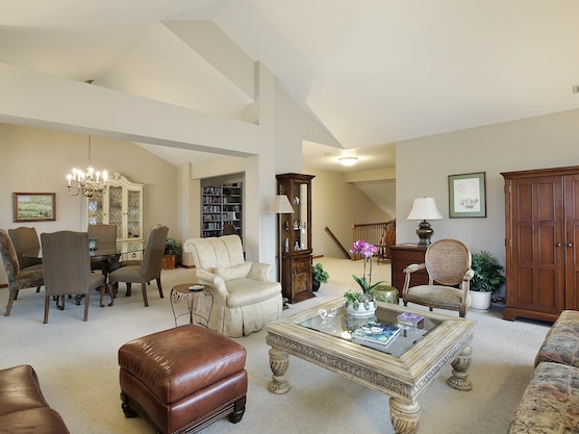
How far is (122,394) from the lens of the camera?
205 centimetres

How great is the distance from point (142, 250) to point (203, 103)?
252cm

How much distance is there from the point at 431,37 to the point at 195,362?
12.8 ft

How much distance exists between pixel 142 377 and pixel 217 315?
166 cm

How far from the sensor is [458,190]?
4777 mm

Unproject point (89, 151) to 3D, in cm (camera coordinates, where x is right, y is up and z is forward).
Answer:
(-414, 136, 667)

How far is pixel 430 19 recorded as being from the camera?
3333 millimetres

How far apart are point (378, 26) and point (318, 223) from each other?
5.86 meters

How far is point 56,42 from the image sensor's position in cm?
339

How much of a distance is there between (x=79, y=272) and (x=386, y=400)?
367cm

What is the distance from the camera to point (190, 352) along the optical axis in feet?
6.20

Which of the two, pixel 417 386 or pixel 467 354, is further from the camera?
pixel 467 354

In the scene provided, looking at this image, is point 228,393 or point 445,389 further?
point 445,389

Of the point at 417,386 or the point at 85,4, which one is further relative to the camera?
the point at 85,4

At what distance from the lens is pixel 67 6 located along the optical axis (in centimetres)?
278

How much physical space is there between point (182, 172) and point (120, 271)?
3799 mm

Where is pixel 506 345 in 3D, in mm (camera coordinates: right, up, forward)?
(2116, -1247, 3101)

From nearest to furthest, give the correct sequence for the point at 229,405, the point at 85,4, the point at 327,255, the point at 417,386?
the point at 417,386, the point at 229,405, the point at 85,4, the point at 327,255

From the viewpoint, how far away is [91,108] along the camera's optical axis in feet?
10.6

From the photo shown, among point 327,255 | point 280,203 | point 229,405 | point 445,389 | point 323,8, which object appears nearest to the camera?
point 229,405

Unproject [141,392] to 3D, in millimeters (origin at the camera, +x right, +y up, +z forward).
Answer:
(-854, -1014, 1858)

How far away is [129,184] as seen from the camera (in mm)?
7070

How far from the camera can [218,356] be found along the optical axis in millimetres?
1902
